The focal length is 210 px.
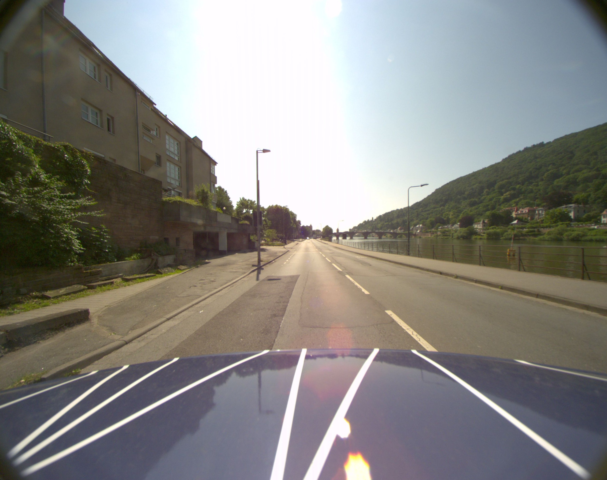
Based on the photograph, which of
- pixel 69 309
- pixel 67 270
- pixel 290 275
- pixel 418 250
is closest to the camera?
pixel 69 309

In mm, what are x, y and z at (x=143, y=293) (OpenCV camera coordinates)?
(-5335, 1692, 7070)

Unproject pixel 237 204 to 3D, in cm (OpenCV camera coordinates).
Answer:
(-1167, -660, 3707)

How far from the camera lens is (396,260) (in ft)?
61.3

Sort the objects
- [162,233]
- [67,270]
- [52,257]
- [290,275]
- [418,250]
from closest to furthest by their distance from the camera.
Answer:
[52,257] → [67,270] → [290,275] → [162,233] → [418,250]

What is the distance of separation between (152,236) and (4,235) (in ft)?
22.5

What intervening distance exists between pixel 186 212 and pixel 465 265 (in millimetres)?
16769

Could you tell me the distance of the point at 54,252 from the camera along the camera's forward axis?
623 centimetres

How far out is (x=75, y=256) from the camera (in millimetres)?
6827

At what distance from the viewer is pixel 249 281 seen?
963cm

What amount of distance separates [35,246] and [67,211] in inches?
47.6

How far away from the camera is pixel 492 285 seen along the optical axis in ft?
26.5

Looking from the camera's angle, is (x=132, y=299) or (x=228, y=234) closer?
(x=132, y=299)

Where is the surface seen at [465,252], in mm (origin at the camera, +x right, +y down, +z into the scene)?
(8780, 537, 11650)

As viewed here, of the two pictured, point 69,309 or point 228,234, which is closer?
point 69,309

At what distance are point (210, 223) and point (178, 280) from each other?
8.25 meters

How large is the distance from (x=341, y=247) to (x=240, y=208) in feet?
79.0

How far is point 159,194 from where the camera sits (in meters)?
12.5

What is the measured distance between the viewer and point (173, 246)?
13727 millimetres

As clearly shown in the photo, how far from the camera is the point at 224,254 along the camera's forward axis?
23.3 meters

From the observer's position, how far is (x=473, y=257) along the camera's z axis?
11.3 metres

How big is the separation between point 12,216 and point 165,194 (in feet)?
31.9

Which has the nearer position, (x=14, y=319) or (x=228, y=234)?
(x=14, y=319)
